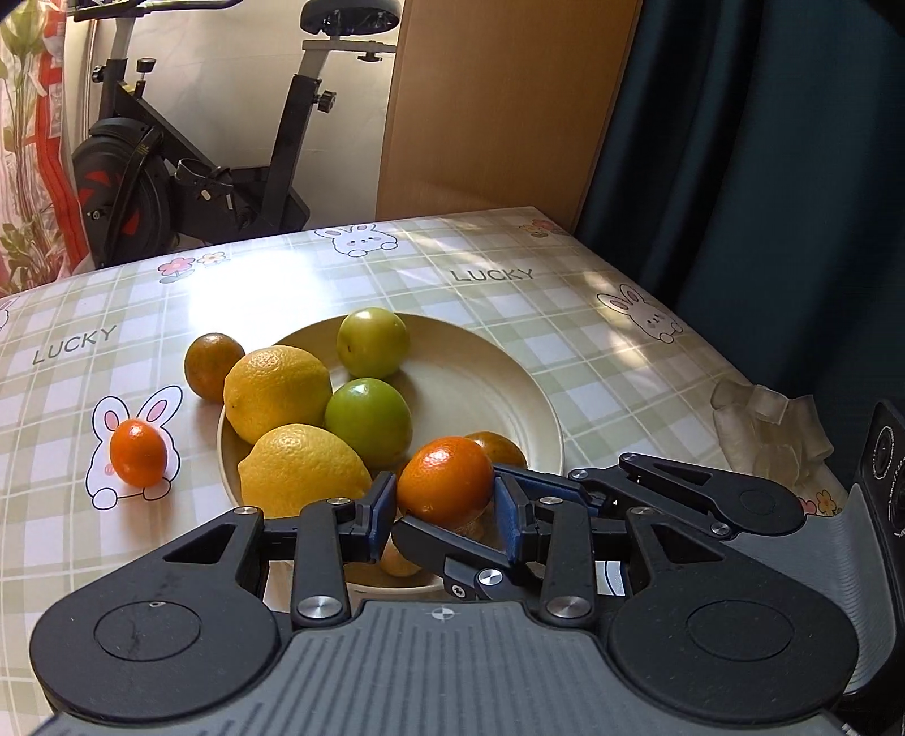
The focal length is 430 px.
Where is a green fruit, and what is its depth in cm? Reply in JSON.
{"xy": [369, 415], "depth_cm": 20.4}
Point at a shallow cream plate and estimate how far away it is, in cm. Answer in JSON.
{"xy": [460, 384], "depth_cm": 28.5}
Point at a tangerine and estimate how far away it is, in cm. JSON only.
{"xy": [136, 445], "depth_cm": 17.7}
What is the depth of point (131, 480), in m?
0.18
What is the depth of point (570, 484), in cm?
15.2
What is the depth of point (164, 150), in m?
0.77
